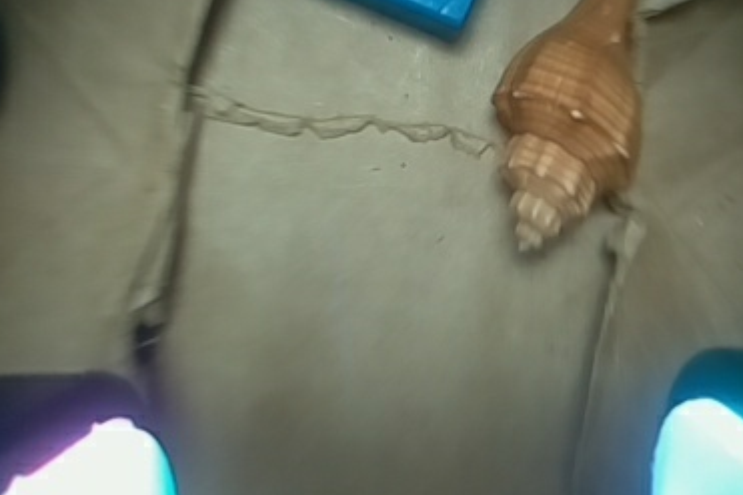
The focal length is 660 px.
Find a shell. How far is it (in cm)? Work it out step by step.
Location: (565, 99)
Opposite edges: (502, 79), (636, 84)
Span in the image = sqrt((636 - 502)**2 + (84 - 79)**2) = 134 px
Actual span ~ 2.9 cm
Depth = focal length * actual span / span in the image = 660 * 2.9 / 134 = 14.3 cm
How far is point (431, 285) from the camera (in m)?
0.164
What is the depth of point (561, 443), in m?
0.161
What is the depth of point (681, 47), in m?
0.160
